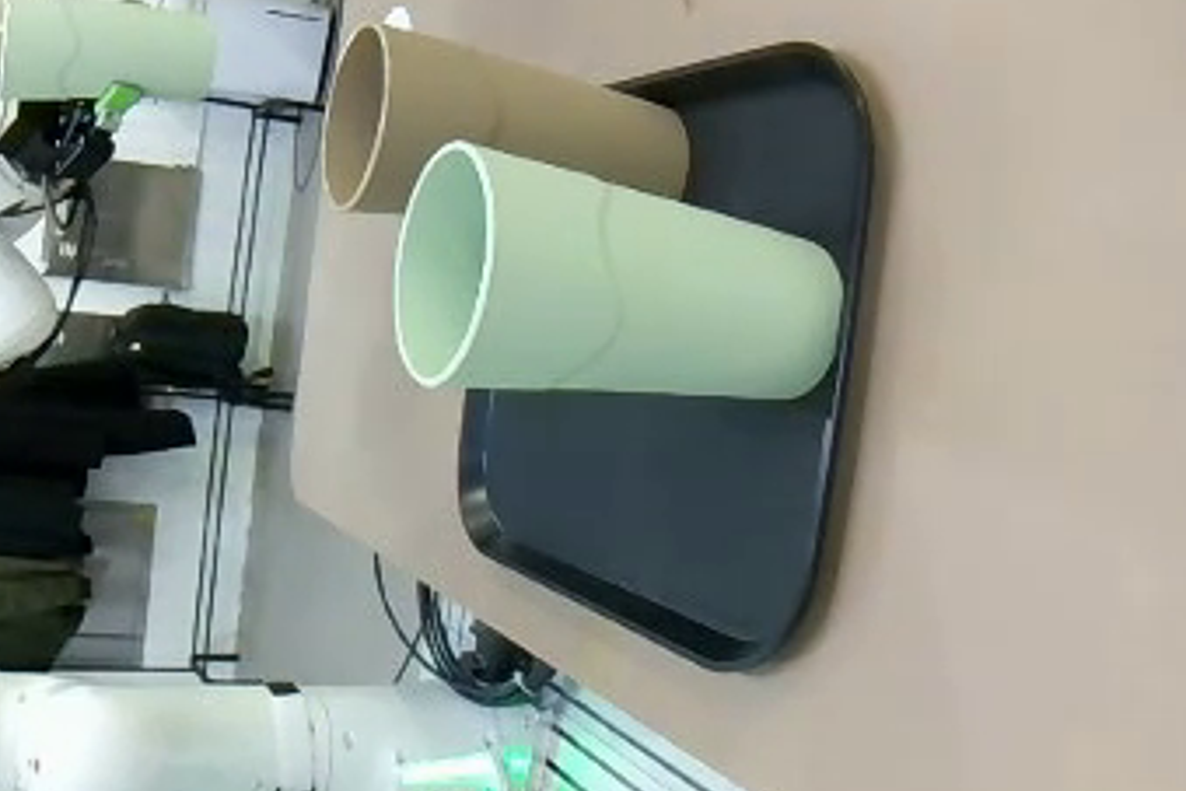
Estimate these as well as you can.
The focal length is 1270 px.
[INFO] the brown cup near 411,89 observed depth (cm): 50.7
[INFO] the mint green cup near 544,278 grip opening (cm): 7.3
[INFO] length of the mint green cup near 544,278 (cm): 17.3
